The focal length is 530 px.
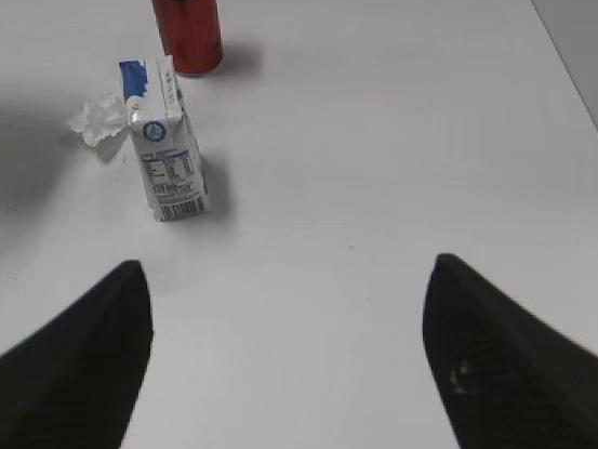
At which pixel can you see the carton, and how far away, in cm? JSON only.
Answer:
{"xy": [168, 148], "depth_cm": 33.2}

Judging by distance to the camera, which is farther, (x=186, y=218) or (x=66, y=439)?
(x=186, y=218)

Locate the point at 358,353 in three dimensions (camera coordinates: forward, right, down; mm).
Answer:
(339, 37, 80)

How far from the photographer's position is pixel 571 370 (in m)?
0.078

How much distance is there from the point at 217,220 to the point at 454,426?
304 millimetres

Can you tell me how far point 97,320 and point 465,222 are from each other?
34.0 cm

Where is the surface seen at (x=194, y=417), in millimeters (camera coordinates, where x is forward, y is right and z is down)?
(320, -61, 112)

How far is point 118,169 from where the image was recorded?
1.392ft

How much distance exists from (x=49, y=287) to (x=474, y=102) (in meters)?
0.370

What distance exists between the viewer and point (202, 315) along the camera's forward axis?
355mm

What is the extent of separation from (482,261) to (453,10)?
0.975 feet

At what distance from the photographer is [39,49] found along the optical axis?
511 millimetres

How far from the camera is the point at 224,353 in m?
0.341

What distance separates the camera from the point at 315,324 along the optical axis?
0.351 metres

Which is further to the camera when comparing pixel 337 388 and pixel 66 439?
pixel 337 388

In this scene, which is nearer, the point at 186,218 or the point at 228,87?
the point at 186,218

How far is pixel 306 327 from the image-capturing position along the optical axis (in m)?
0.349

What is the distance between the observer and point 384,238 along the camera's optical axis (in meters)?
0.386
